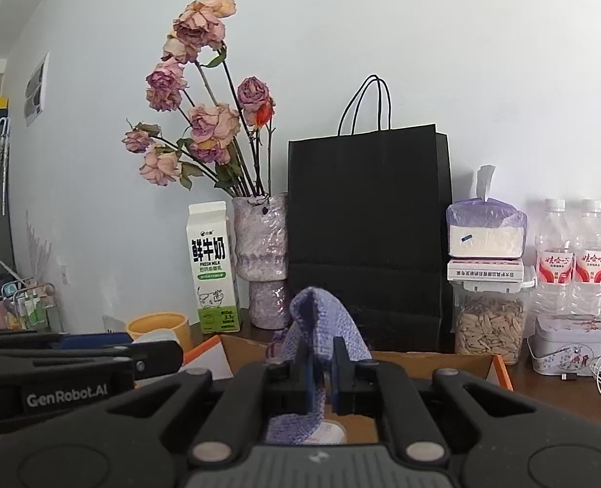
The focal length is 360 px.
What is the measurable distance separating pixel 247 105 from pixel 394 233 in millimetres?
282

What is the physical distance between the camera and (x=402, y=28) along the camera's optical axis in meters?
0.538

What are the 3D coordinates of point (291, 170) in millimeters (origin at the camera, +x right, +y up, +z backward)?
(-16, 119, -579)

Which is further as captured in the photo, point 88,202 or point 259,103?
point 88,202

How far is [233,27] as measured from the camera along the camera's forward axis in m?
0.730

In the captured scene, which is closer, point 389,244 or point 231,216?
point 389,244

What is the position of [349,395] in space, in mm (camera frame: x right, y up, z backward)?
(12, -39, -87)

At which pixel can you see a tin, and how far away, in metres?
(569,344), 0.352 metres

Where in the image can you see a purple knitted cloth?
(320, 322)

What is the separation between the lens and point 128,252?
1.071m

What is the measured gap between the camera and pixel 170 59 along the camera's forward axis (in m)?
0.505

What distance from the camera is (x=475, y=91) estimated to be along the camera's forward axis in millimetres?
494

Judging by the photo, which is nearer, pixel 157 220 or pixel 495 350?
pixel 495 350

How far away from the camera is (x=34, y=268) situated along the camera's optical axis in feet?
5.678

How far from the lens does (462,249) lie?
0.419m

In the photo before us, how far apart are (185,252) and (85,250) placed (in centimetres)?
66.5

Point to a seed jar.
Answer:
(490,327)

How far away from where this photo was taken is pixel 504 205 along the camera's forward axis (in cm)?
40.1

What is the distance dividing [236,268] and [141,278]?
1.802 feet

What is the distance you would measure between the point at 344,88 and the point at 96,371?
0.622 meters
